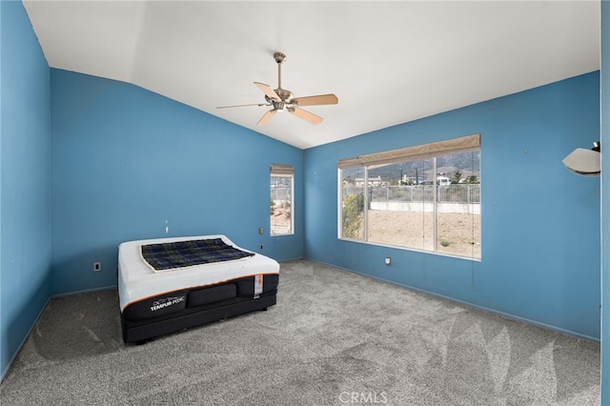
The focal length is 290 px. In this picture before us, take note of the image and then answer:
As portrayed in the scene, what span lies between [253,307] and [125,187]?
2831 mm

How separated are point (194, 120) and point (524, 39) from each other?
459cm

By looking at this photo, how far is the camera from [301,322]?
10.2 ft

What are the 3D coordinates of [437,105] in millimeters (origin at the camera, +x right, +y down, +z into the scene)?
(1699, -1258, 3678)

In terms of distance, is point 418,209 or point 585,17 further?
point 418,209

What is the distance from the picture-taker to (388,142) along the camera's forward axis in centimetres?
461

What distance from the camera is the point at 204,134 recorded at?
511 cm

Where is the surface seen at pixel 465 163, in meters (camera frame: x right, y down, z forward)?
(2.09, -0.52, 3.72)

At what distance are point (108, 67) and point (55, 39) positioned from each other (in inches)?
26.9

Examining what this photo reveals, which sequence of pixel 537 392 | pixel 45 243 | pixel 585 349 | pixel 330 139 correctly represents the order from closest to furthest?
1. pixel 537 392
2. pixel 585 349
3. pixel 45 243
4. pixel 330 139

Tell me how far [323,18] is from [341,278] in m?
3.72

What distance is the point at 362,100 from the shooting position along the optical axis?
12.5 ft

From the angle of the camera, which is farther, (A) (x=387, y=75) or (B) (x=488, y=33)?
(A) (x=387, y=75)

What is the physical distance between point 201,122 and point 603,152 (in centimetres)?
511

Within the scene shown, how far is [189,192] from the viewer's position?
16.2ft

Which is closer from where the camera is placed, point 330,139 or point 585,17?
point 585,17

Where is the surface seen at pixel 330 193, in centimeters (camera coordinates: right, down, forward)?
(51, -18, 571)

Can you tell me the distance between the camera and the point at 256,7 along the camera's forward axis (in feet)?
7.84

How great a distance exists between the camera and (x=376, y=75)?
3164mm

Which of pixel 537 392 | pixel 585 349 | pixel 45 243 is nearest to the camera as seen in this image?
pixel 537 392

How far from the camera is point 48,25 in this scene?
295cm

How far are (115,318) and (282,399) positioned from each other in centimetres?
234

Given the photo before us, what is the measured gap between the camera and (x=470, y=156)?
3.68m
